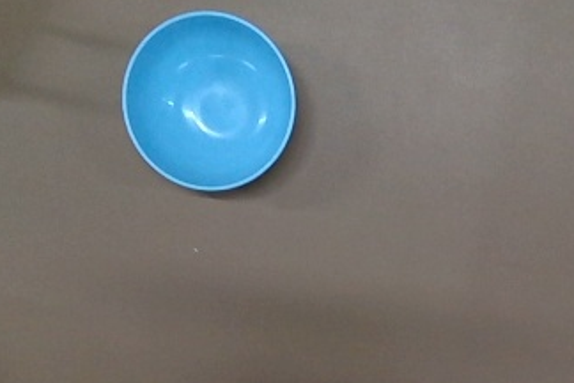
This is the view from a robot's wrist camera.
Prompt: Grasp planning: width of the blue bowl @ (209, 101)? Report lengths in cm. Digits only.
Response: 13

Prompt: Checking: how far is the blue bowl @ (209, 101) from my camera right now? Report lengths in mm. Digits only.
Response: 562

